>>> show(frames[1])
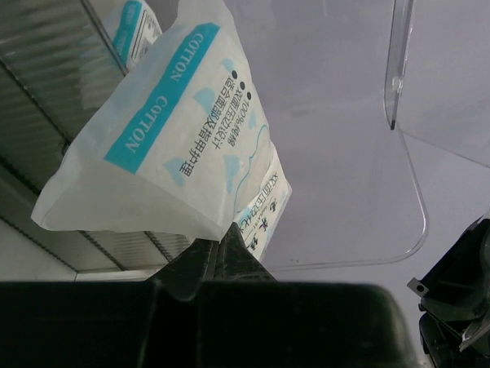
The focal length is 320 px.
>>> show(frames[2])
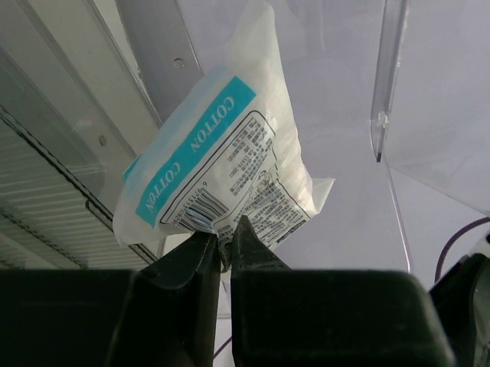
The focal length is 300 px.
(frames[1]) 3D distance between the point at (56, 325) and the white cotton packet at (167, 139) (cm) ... 7.8
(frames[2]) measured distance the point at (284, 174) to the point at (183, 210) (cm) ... 4.8
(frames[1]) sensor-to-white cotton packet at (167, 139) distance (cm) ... 10.3
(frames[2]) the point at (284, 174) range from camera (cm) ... 13.6
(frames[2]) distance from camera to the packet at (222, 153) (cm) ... 11.1
